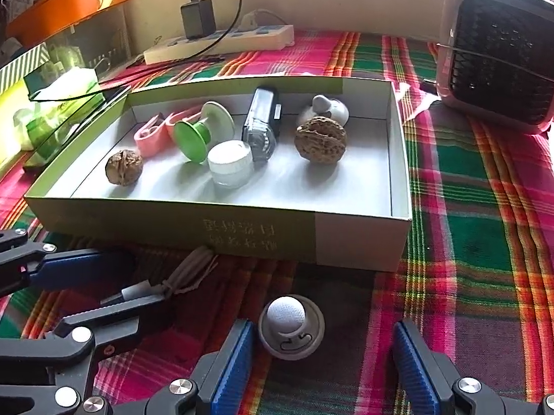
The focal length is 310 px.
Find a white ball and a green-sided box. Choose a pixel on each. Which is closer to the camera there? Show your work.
White ball: pixel (286, 317), depth ~ 9.9 cm
Green-sided box: pixel (367, 230), depth ~ 12.1 cm
Comparison: 9.9 < 12.1
Closer to the camera: white ball
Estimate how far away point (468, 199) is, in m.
0.176
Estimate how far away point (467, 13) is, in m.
0.173
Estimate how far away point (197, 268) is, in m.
0.140
